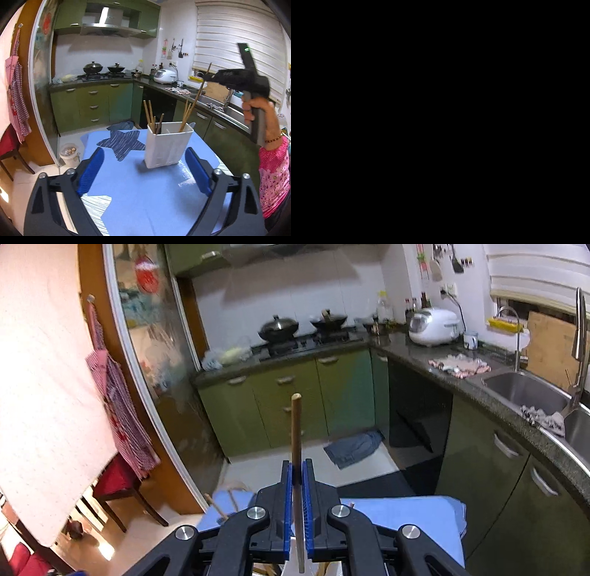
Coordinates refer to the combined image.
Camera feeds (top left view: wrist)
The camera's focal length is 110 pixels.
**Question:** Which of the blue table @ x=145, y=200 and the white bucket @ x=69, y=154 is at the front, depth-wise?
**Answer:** the blue table

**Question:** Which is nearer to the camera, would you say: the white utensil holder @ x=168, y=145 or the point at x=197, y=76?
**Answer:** the white utensil holder @ x=168, y=145

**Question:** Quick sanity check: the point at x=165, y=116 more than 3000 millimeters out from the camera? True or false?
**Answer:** false

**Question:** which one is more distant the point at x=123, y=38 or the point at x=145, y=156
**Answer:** the point at x=123, y=38

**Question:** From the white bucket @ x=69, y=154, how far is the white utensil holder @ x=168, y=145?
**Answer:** 1121 millimeters

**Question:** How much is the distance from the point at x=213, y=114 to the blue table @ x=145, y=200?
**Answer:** 802 millimeters

